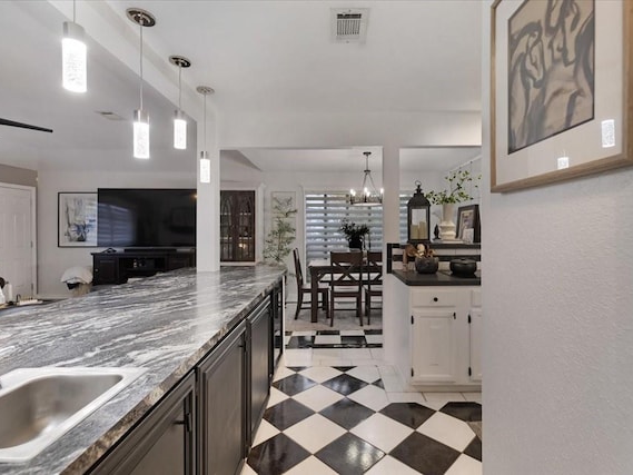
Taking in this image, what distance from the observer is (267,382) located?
7.95 ft

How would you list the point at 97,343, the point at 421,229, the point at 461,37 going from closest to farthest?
1. the point at 97,343
2. the point at 461,37
3. the point at 421,229

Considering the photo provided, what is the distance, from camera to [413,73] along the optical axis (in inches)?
99.8

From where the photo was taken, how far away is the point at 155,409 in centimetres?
93

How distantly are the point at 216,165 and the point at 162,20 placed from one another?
60.8 inches

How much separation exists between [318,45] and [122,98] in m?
2.10

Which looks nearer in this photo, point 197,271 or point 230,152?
point 197,271

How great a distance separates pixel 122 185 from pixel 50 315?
529 cm

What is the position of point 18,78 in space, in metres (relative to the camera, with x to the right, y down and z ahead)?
(-2.38, -1.27, 2.85)

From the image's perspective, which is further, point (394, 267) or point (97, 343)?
point (394, 267)

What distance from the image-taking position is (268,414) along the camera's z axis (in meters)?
2.40

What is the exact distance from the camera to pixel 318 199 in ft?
20.8

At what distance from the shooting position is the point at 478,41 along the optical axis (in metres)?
2.10

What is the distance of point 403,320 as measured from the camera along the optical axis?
2895 millimetres

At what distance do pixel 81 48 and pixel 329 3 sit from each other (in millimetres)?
1164

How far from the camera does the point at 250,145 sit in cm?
344

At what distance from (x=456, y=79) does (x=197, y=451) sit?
112 inches

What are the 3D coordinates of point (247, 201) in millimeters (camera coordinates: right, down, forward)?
(-1182, -615, 5974)

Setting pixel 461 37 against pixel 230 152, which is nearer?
pixel 461 37

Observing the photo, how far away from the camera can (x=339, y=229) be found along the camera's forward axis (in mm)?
6357

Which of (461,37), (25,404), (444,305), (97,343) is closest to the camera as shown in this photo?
(25,404)

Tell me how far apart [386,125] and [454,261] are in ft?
4.88

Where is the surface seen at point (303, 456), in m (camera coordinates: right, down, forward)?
(-0.07, 1.25, 1.96)
